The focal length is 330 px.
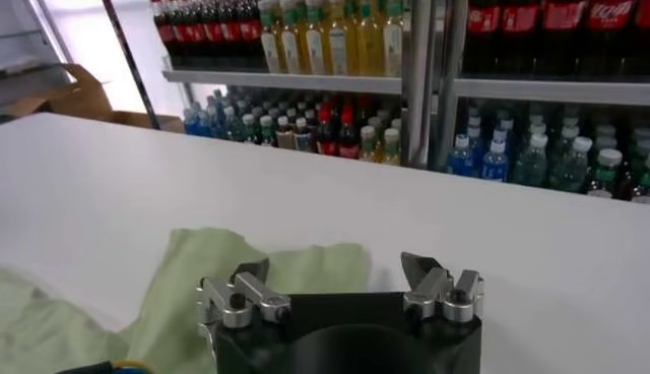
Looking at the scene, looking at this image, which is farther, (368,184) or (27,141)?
(27,141)

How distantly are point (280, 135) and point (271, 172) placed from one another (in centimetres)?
70.8

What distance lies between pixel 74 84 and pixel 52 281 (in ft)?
9.07

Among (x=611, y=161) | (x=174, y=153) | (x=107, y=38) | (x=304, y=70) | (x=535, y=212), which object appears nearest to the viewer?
(x=535, y=212)

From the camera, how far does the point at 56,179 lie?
41.3cm

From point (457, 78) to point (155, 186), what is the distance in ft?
2.16

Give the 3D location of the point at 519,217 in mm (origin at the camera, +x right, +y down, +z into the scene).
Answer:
(152, 23, 263)

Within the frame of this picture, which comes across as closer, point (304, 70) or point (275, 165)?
point (275, 165)

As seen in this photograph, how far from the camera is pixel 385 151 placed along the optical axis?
3.085 ft

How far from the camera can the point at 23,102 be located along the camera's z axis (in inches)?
87.11

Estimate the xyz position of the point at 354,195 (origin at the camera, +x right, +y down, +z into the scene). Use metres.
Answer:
(0.025, 0.007, 0.313)

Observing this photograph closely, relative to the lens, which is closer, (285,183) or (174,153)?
(285,183)

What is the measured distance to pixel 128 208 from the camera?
33.9cm

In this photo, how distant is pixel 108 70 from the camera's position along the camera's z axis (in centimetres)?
234.8

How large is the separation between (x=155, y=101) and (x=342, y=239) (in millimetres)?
2444

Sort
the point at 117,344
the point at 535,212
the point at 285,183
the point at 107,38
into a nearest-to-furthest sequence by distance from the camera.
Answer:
the point at 117,344 → the point at 535,212 → the point at 285,183 → the point at 107,38

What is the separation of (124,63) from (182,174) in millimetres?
2351

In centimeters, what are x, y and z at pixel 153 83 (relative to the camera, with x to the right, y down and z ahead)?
(-116.8, -69.9, 220.8)

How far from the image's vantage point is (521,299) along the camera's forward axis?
0.20 meters

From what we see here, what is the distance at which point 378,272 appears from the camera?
0.772ft

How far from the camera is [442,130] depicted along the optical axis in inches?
32.25

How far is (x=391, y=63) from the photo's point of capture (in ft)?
2.65

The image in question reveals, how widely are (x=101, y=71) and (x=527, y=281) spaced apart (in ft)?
9.68
